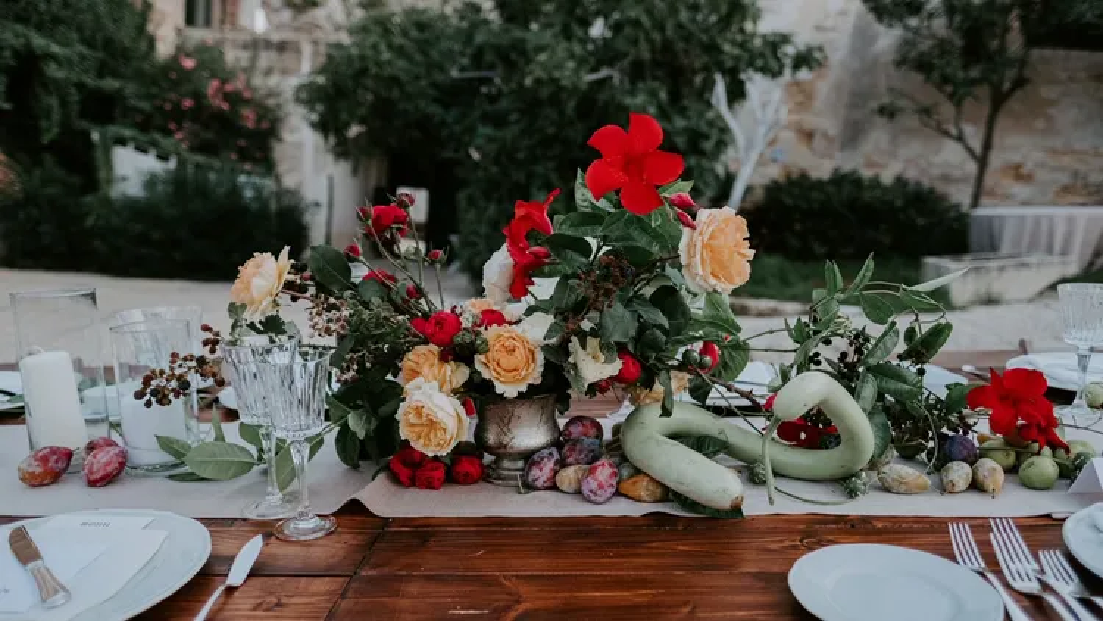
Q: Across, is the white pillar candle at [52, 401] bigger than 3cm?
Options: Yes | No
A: Yes
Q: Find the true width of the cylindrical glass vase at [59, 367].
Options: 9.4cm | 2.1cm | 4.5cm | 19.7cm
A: 9.4cm
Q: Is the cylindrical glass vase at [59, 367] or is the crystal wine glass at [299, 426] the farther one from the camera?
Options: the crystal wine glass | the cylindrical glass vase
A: the cylindrical glass vase
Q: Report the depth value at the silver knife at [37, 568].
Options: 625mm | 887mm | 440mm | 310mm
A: 887mm
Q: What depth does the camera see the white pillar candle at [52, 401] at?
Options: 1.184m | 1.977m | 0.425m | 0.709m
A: 1.184m
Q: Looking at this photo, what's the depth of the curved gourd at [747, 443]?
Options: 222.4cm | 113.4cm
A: 113.4cm
